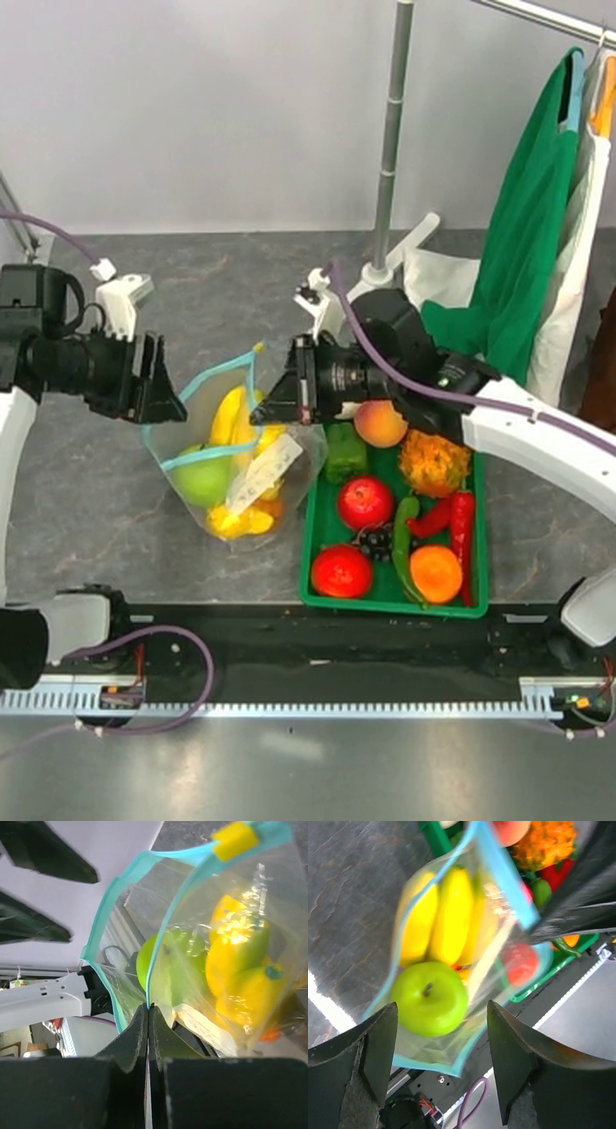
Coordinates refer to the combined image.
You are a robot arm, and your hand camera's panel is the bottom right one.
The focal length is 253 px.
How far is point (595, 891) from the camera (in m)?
0.162
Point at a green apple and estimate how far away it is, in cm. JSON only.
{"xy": [429, 998], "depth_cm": 24.3}
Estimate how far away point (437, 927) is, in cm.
23.5
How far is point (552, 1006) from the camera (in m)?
0.551
